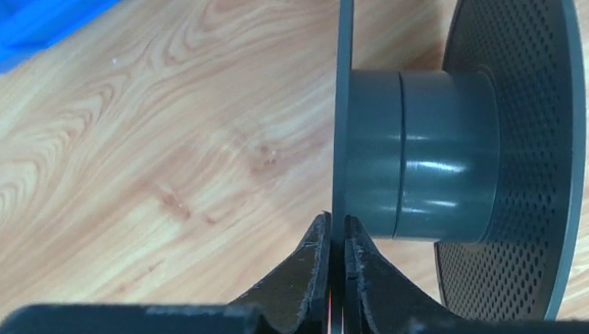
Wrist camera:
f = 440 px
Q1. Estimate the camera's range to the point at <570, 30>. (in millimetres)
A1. 116 mm

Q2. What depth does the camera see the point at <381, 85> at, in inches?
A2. 7.0 in

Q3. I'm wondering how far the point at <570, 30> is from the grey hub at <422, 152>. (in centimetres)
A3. 6.6 cm

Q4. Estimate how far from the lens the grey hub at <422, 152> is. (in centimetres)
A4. 16.6 cm

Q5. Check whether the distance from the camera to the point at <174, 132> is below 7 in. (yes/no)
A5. No

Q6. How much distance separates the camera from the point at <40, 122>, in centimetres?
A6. 37.1 cm

